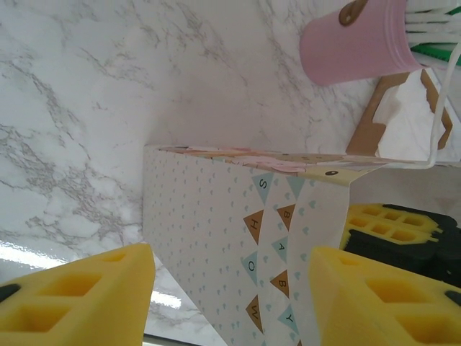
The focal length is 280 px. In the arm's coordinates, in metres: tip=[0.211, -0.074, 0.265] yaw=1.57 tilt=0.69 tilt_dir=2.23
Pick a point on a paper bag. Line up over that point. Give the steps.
Paper bag: pixel (235, 218)
Spot straight below the gripper: (106, 176)
Error right in the picture ≈ 0.035 m
Error up in the picture ≈ -0.002 m
Picture right, in the arm's axes = (cos(yaw), sin(yaw)) = (cos(1.57), sin(1.57)) = (0.001, 1.000)
Picture up, in the arm's axes = (-sin(yaw), cos(yaw)) = (-1.000, 0.001)
Move = error right × picture right + error up × picture up = 0.035 × (0.001, 1.000) + (-0.002) × (-1.000, 0.001) = (0.002, 0.035) m
New position = tip + move = (0.211, -0.074) + (0.002, 0.035) = (0.213, -0.039) m
Distance to move = √(0.002² + 0.035²) = 0.035 m
Lined up already (within 0.02 m)? 0.035 ≥ 0.02, so no
